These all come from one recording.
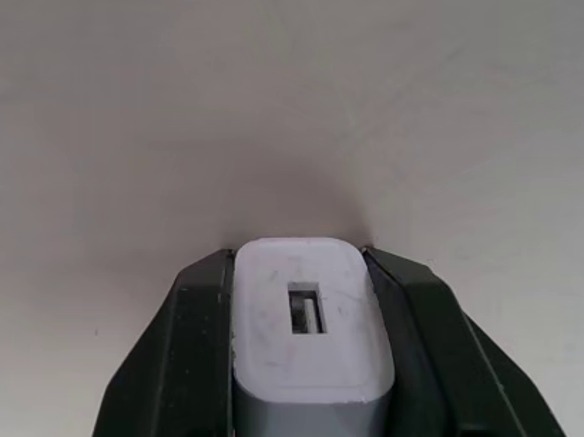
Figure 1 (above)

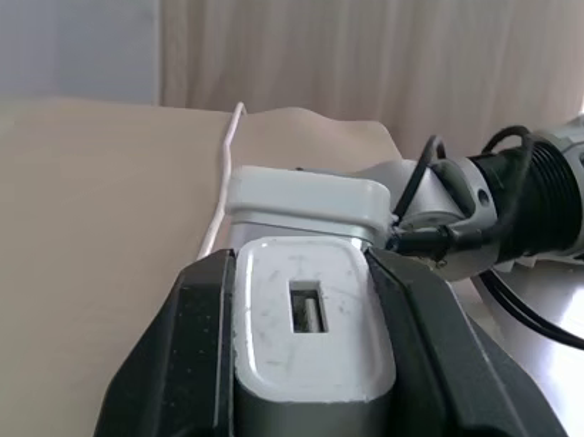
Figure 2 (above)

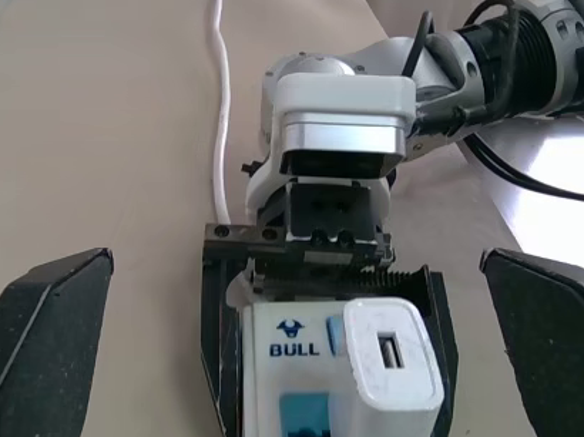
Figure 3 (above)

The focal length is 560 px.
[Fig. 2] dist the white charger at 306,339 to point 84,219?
35.4 centimetres
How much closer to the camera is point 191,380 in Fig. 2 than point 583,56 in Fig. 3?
23.2 centimetres
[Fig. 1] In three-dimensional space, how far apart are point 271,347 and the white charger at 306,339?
0.5 centimetres
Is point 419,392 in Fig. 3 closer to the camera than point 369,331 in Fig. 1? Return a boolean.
false
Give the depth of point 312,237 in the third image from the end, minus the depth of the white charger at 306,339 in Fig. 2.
2.2 centimetres
